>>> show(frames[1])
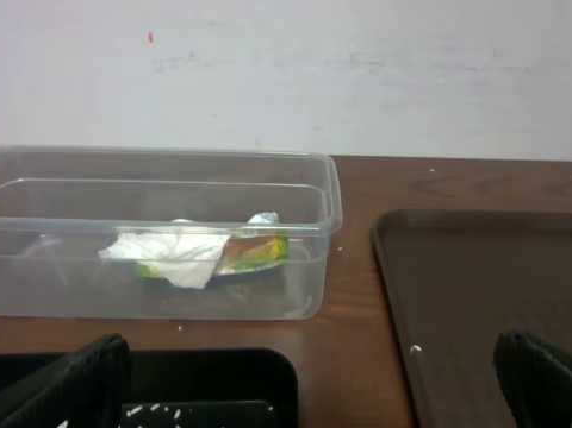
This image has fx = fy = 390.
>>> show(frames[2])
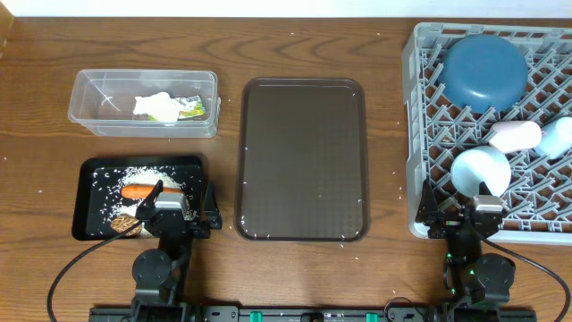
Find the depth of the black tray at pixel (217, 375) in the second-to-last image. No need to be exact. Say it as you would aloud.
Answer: Twenty-five centimetres.
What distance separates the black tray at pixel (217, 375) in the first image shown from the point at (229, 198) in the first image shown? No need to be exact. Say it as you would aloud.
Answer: Eighteen centimetres.
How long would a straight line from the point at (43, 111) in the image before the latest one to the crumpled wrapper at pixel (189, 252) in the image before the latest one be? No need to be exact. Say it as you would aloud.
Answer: Forty-eight centimetres.
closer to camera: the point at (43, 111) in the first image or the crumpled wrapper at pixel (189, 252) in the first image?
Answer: The crumpled wrapper at pixel (189, 252) in the first image.
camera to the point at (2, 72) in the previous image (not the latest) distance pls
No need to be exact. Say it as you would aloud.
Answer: Fifty-eight centimetres.
